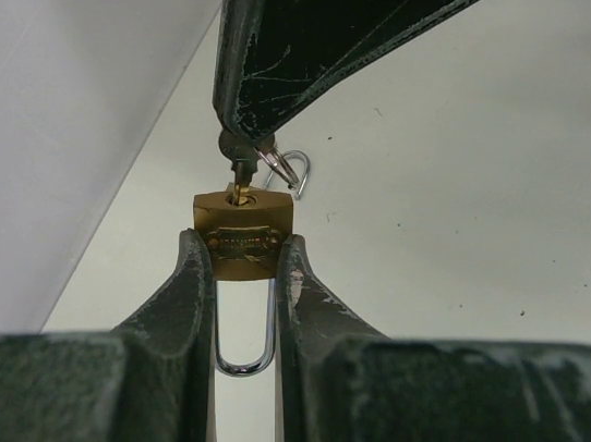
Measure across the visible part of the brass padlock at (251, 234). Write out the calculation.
Physical size ≈ 2.8 cm
Edges: (200, 234), (289, 234)
Apparent size = 289 - 200 = 89 px
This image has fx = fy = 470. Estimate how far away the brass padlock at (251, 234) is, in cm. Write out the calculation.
Distance = focal length × physical size / apparent size = 470 × 2.8 / 89 = 14.8 cm
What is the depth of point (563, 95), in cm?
43.2
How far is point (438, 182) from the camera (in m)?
0.467
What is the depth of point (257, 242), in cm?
14.4
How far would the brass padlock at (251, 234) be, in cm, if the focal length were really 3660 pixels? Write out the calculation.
Distance = focal length × physical size / apparent size = 3660 × 2.8 / 89 = 115.1 cm
